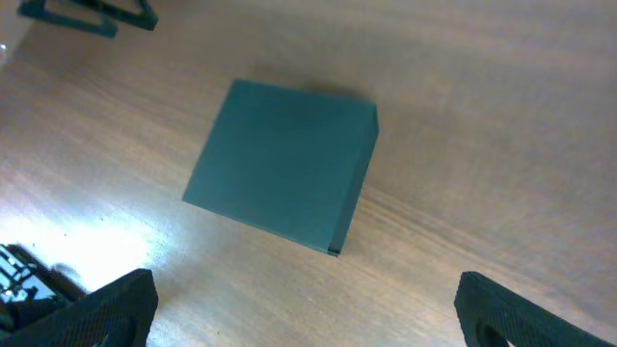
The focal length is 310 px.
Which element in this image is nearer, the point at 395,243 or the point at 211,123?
the point at 395,243

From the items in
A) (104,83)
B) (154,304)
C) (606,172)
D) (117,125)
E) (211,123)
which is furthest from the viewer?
(104,83)

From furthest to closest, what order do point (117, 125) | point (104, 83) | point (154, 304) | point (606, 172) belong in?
point (104, 83), point (117, 125), point (606, 172), point (154, 304)

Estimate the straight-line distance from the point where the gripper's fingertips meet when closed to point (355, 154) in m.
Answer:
0.27

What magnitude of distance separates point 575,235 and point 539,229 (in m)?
0.03

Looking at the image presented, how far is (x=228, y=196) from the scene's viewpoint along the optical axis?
1.257 ft

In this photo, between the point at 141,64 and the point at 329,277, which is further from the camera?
the point at 141,64

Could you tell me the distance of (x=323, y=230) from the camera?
341 millimetres

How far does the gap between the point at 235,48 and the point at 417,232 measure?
0.43 meters

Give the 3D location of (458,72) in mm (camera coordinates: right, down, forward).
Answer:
(214, -139, 435)

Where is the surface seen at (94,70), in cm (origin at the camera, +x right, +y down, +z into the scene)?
(-44.2, -21.3, 64.9)

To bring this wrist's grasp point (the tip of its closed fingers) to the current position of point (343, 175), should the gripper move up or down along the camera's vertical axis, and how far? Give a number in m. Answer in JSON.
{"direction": "up", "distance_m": 0.031}

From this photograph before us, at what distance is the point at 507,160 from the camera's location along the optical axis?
38.6 centimetres

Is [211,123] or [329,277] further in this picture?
[211,123]

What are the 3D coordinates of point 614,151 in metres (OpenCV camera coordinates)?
(0.356, -0.024, 0.358)

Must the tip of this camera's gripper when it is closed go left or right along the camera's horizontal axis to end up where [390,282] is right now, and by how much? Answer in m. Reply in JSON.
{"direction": "right", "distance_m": 0.105}

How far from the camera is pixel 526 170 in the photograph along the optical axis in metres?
0.38

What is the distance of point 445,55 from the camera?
44.7cm

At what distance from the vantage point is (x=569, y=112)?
1.255 ft

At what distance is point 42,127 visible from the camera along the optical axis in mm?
644

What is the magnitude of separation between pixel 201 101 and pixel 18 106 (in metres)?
0.47

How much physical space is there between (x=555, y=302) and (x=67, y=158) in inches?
31.35

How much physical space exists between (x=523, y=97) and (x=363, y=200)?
246mm

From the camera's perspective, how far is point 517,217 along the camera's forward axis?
366mm

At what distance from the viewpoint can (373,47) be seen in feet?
1.58

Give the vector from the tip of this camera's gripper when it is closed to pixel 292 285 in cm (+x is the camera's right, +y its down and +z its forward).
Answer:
(-1.7, 11.6, 32.1)

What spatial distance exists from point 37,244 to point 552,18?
899 millimetres
